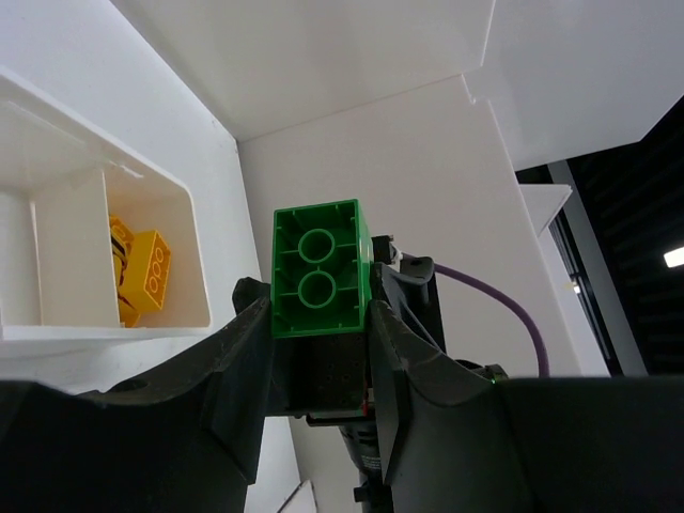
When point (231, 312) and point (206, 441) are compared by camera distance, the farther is point (231, 312).
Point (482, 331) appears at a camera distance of 79.4 cm.
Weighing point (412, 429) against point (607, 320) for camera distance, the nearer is point (412, 429).
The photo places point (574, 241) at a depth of 381.8 cm.
